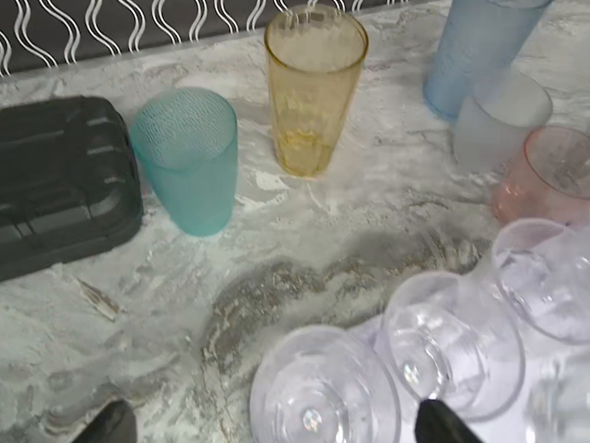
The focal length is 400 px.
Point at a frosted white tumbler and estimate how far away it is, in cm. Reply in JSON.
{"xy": [497, 120], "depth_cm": 36.3}
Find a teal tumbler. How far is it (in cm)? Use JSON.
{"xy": [184, 130], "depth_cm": 34.1}
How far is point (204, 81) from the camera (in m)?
0.49
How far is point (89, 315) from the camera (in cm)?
34.0
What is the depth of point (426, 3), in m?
0.59
